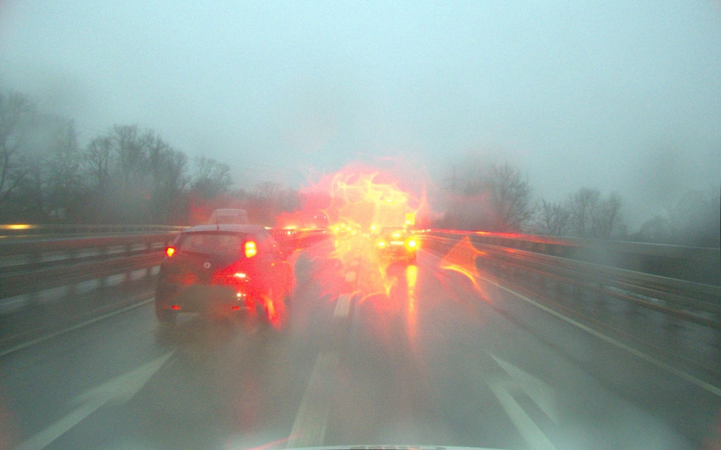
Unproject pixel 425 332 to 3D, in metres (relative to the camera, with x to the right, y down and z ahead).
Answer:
(0.84, 1.50, 8.59)

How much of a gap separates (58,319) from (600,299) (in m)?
9.38

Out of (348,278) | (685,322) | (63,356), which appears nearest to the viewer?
(63,356)

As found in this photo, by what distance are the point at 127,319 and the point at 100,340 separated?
1.44 ft

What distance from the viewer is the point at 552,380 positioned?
6065mm

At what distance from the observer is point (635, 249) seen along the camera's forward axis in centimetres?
991

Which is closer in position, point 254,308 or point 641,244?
point 254,308

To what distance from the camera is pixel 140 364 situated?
23.6 ft

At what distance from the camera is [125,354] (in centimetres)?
719

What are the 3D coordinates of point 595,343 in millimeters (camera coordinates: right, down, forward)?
(2996, 1520, 7921)

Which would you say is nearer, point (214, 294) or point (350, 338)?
point (214, 294)

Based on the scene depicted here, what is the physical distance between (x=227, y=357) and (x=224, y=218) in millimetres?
1643

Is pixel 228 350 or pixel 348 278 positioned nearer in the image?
pixel 228 350

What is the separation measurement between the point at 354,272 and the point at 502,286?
16.6 ft

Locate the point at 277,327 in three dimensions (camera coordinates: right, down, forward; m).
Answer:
(-1.10, 1.25, 7.53)

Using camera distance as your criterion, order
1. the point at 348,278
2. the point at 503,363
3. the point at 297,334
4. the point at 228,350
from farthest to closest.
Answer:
1. the point at 348,278
2. the point at 297,334
3. the point at 228,350
4. the point at 503,363

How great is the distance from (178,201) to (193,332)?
1.53 metres

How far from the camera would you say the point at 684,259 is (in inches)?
347

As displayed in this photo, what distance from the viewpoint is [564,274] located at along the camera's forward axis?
46.6 ft

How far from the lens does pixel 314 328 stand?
8.61m

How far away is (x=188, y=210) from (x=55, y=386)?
259 centimetres

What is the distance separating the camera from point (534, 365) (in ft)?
21.5

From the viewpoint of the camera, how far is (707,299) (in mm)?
7457
